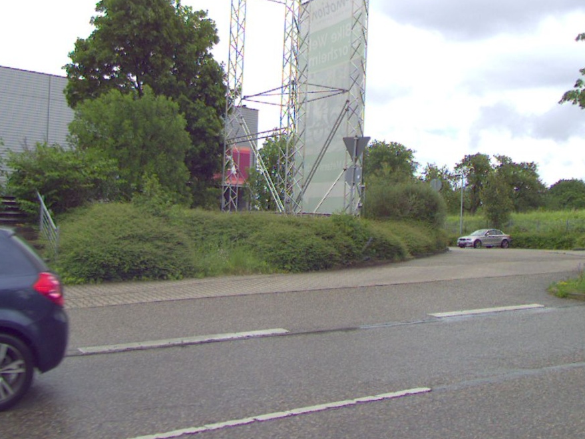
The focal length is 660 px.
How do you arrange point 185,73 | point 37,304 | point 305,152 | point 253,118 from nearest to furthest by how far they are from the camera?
point 37,304
point 305,152
point 185,73
point 253,118

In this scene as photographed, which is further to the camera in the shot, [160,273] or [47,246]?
[160,273]

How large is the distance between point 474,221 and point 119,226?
47.6m

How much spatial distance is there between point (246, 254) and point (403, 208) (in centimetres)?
1148

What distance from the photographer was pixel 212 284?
12.7 metres

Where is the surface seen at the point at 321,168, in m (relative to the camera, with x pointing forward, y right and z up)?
(24.66, 1.02, 1.84)

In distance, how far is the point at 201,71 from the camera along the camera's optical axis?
27218 millimetres

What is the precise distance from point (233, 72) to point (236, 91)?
2.64 feet

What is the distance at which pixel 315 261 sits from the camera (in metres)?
16.6

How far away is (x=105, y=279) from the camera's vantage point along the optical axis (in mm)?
5424

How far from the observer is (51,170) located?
16.7 m

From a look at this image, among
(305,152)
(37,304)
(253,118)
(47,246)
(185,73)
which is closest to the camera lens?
(37,304)

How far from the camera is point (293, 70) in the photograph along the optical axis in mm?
21449

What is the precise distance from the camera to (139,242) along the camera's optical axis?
44.7 feet

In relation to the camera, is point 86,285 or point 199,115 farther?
point 199,115

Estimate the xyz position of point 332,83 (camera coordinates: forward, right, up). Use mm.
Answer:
(22822, 1322, 4495)

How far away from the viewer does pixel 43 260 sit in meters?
6.43

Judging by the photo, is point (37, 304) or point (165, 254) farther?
point (165, 254)

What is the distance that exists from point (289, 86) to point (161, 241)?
8591 millimetres

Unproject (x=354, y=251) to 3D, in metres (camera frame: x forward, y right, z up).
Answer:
(17.93, 1.61, -0.82)

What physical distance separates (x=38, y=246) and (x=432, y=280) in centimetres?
999

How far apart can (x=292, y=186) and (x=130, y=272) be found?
2033cm

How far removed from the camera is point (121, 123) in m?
20.6
